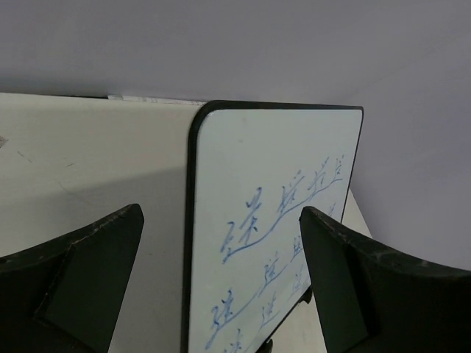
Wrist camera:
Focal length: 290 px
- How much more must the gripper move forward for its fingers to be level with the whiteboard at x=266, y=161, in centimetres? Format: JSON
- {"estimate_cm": 9.2}
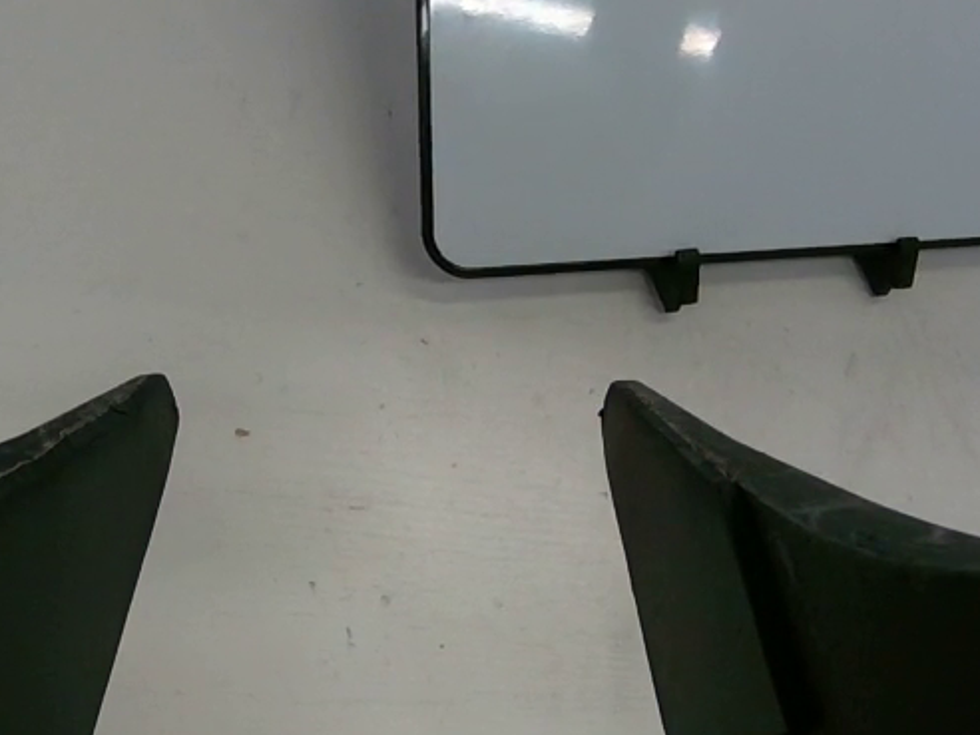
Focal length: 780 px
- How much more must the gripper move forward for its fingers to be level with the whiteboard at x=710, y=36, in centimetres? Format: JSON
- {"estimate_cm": 27.7}
